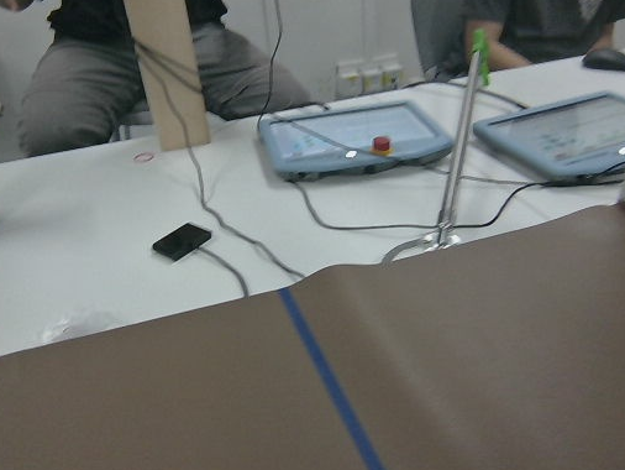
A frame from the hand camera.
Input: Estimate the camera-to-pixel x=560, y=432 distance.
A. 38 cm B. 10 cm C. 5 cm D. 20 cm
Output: A. 38 cm
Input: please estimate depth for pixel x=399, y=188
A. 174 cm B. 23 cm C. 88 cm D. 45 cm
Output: C. 88 cm
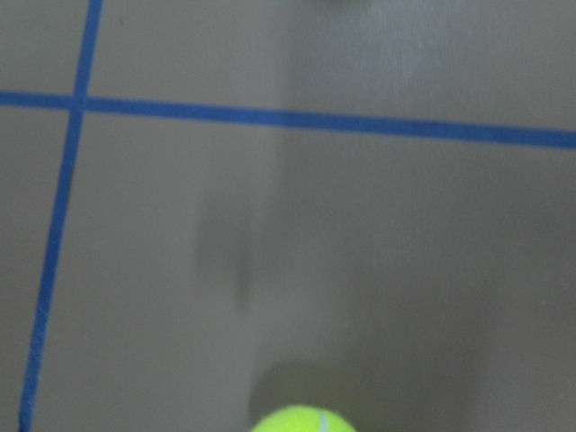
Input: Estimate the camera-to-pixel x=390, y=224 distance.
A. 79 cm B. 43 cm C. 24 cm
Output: C. 24 cm
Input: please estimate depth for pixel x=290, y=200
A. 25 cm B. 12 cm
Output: A. 25 cm
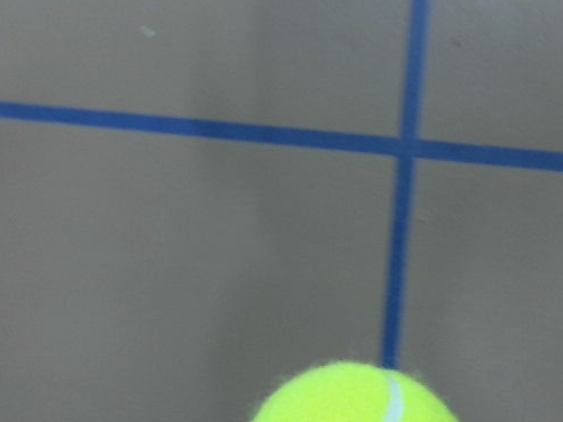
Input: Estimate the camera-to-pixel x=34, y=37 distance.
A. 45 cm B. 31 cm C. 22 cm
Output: B. 31 cm
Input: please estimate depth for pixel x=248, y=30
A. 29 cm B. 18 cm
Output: A. 29 cm
